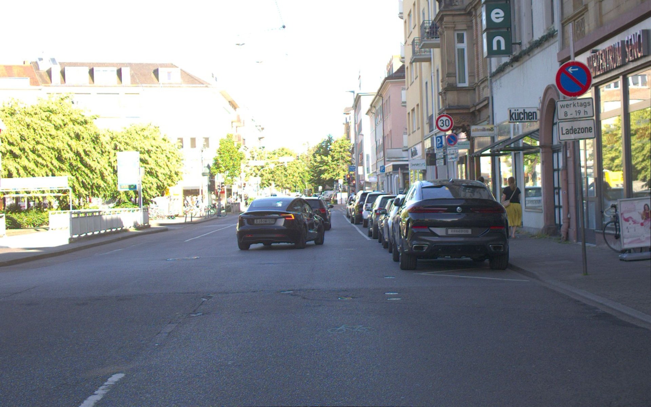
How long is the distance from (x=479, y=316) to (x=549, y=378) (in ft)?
14.6

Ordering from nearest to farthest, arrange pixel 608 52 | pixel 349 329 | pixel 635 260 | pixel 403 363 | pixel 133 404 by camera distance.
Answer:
pixel 133 404 < pixel 403 363 < pixel 349 329 < pixel 635 260 < pixel 608 52

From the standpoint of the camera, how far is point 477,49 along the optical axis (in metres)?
45.2

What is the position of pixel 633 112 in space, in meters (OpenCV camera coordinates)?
(6.20, -1.72, 23.23)

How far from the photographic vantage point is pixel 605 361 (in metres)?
10.1

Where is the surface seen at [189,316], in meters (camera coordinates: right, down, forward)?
(-1.65, 1.43, 14.35)

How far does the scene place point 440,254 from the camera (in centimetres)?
2071

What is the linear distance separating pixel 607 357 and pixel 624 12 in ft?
49.4

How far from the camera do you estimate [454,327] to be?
12629mm

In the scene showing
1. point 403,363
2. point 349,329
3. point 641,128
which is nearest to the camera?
point 403,363

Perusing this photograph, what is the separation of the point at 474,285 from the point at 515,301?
287cm

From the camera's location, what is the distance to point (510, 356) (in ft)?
34.2

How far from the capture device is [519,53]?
34.1 m

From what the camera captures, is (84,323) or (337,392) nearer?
(337,392)

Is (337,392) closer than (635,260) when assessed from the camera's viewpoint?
Yes

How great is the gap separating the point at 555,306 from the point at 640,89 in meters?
9.68

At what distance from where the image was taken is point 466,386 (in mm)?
9020

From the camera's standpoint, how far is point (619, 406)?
8264 mm

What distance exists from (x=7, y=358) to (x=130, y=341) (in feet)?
4.69

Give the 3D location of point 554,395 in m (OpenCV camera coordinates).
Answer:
(1.72, 1.45, 8.63)

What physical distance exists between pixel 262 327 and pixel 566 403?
5149mm

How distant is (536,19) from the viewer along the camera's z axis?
3369 cm
